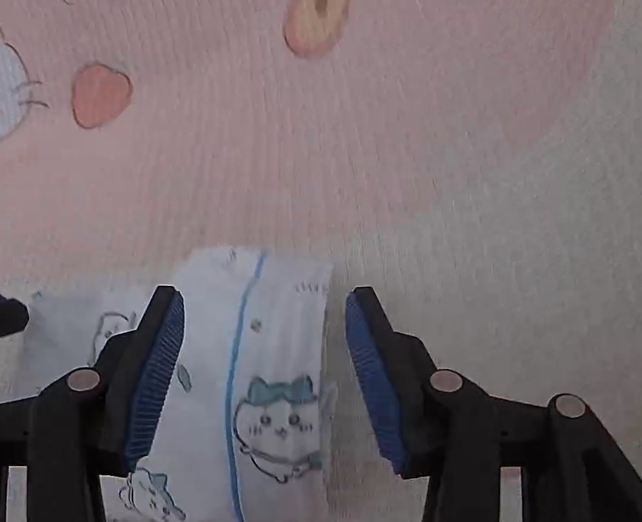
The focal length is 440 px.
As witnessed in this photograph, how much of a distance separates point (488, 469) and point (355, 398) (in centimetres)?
12.1

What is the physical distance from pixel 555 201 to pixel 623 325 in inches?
2.97

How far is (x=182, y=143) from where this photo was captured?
0.907 feet

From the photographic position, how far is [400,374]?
87mm

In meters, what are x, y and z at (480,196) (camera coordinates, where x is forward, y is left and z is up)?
(0.214, -0.083, 0.031)

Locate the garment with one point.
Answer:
(268, 383)

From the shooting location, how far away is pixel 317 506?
0.477ft

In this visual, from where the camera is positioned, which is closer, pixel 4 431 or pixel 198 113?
pixel 4 431

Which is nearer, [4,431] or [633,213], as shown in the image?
[4,431]

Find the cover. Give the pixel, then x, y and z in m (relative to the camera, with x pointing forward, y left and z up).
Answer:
(190, 148), at (0.273, 0.086, 0.074)

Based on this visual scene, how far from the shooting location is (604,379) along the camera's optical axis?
160mm

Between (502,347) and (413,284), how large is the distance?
0.051 m

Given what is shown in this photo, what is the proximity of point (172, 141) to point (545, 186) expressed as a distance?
0.238m

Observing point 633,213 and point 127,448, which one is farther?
point 633,213

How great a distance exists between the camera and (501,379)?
0.168 metres

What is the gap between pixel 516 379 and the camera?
6.58 inches

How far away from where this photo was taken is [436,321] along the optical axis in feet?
0.610

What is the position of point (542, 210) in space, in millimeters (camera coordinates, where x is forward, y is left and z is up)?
(205, -116, 21)

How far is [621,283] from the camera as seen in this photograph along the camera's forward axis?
0.589ft
